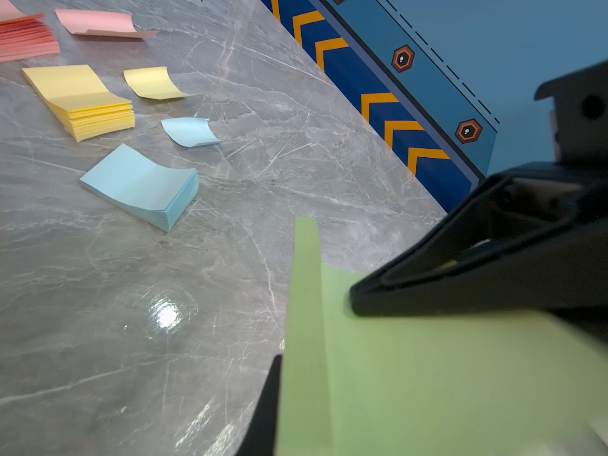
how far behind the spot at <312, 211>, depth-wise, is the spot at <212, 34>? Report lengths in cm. 6.6 centimetres
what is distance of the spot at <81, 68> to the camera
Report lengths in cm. 24.6 centimetres
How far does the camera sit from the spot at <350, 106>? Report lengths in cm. 54.9 centimetres
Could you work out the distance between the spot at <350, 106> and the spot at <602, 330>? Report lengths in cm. 54.9 centimetres
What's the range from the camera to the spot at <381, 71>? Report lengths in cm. 57.1 centimetres
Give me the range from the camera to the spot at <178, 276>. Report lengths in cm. 21.5 centimetres
